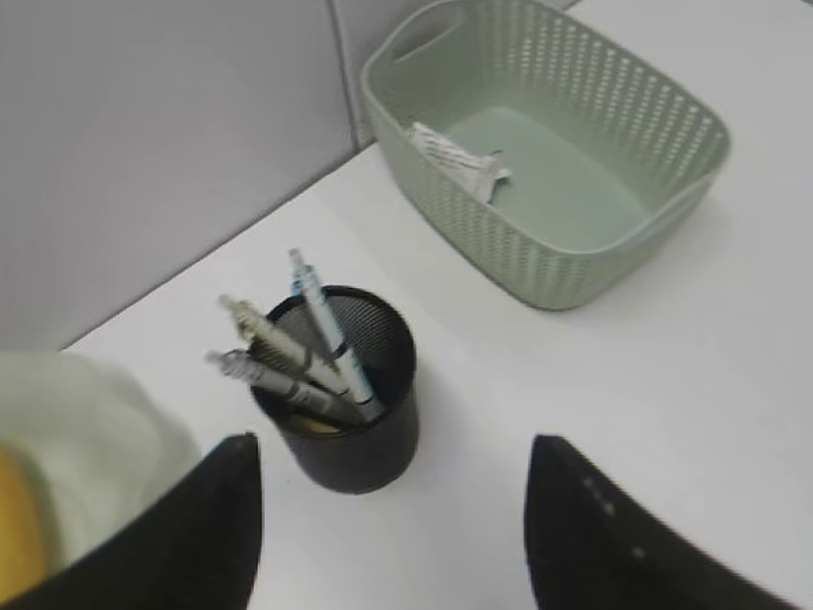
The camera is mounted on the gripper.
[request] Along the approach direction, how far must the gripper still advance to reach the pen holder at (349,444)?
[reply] ~17.2 cm.
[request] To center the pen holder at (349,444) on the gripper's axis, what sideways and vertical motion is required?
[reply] 1.6 cm to the left, then 10.4 cm down.
